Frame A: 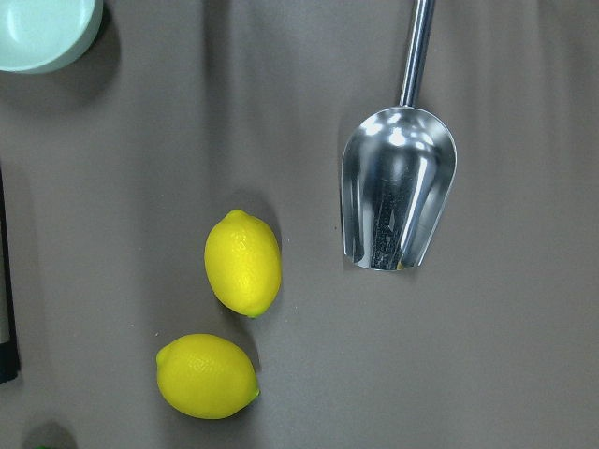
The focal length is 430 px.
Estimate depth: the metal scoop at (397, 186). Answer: Approximately 37.7 cm.
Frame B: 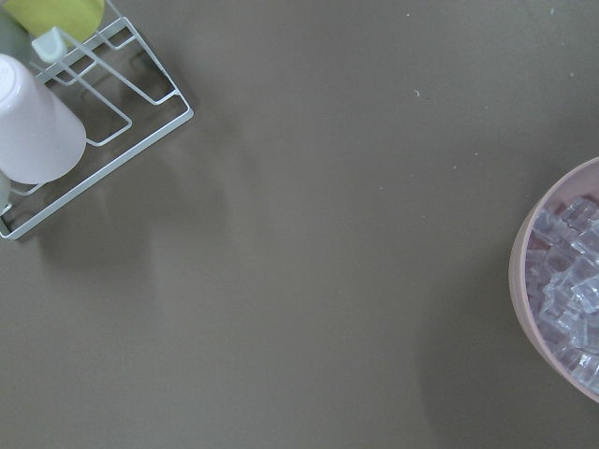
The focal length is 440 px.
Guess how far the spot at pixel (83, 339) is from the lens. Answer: Approximately 42.0 cm.
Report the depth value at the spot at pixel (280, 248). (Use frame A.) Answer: Approximately 40.9 cm.
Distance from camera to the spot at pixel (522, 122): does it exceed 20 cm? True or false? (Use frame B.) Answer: True.
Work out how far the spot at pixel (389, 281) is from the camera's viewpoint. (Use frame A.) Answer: Approximately 41.0 cm.
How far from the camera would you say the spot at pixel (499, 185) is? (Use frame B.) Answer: Approximately 42.0 cm.
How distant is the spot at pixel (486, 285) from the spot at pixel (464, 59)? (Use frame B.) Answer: Approximately 22.7 cm.
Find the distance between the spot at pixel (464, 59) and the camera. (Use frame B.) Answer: Approximately 43.9 cm.
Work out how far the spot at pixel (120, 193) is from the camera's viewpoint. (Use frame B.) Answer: Approximately 43.9 cm.
